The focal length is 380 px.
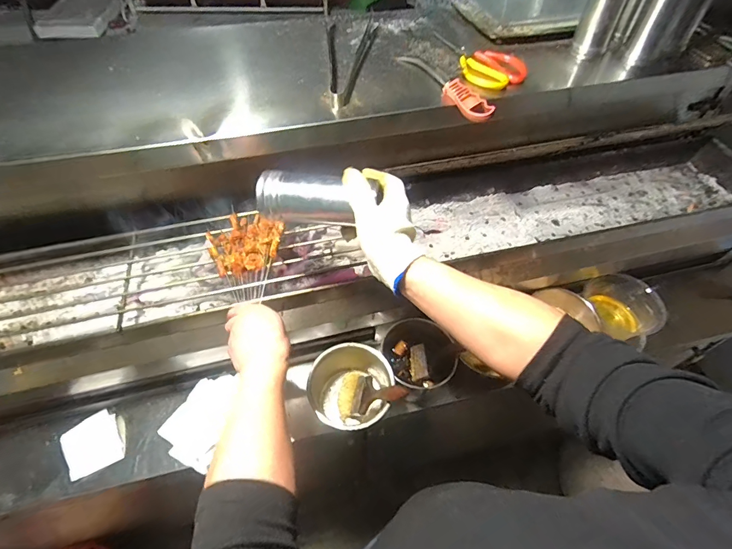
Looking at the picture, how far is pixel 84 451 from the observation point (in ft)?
2.138

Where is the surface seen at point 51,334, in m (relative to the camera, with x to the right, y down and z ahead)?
(-0.538, 0.103, 0.655)

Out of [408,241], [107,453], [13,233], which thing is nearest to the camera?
[408,241]

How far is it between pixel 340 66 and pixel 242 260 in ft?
1.270

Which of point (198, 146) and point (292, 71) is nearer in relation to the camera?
point (198, 146)

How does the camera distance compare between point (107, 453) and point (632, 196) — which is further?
point (632, 196)

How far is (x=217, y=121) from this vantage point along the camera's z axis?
1.959 feet

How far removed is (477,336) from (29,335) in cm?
73.7

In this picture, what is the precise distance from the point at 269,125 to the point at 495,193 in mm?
524

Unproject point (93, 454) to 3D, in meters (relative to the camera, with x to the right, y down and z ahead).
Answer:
(-0.464, 0.305, 0.650)

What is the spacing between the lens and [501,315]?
1.371 feet

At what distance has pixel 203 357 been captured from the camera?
744mm

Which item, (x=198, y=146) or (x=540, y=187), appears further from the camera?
(x=540, y=187)

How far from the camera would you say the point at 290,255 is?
753 millimetres

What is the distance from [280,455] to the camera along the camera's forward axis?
38.1cm

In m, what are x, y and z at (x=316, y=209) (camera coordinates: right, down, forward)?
(-0.061, -0.080, 0.468)

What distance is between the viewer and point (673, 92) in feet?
3.002

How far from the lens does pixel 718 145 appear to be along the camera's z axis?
34.54 inches

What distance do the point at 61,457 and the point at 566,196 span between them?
44.25 inches

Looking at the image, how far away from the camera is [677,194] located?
35.39 inches

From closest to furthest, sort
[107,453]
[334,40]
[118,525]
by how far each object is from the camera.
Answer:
[107,453] < [334,40] < [118,525]

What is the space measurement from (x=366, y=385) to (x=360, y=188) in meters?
0.375

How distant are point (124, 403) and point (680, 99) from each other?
138.4cm
